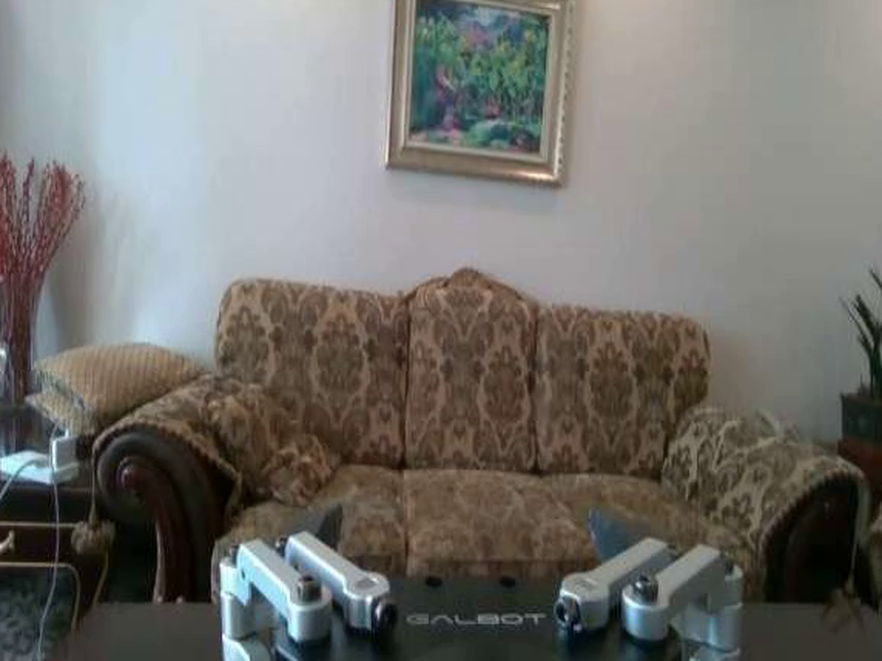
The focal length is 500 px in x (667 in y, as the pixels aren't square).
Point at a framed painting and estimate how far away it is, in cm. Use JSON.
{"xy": [481, 42], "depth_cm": 220.8}
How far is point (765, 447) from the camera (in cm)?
166.3
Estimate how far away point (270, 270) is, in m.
2.209
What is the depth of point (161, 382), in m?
1.803
